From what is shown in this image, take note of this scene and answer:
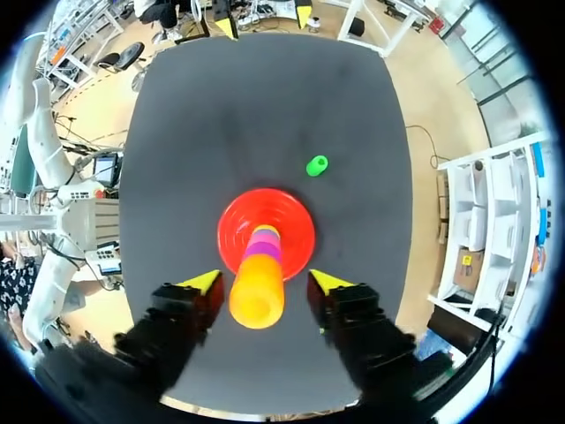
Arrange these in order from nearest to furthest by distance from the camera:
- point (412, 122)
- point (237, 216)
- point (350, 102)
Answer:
point (237, 216) < point (350, 102) < point (412, 122)

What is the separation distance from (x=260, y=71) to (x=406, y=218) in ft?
1.488

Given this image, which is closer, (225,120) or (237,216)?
(237,216)

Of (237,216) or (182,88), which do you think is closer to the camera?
(237,216)

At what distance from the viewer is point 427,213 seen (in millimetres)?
1039

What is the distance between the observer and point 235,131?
338 mm

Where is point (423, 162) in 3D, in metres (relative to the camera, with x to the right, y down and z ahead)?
(1.147, -0.337, 1.041)

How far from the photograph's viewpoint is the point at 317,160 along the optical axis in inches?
11.08

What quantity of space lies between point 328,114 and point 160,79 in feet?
1.438

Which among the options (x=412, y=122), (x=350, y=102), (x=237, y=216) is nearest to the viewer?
(x=237, y=216)

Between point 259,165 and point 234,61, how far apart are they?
10.98 inches

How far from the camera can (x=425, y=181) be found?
3.413 feet

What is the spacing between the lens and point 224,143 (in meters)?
0.338

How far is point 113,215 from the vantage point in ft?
1.732

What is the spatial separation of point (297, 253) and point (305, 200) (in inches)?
3.81

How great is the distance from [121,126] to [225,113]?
58.54 inches

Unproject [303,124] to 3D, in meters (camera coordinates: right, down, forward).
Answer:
(0.061, -0.158, 0.335)

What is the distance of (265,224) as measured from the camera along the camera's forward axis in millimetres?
310

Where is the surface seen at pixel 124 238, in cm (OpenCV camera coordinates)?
(-34.8, 7.5, 33.7)

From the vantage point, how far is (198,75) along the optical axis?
1.116 ft

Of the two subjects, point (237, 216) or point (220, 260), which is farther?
point (220, 260)

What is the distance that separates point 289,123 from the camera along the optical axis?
0.336m

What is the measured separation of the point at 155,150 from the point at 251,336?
454mm
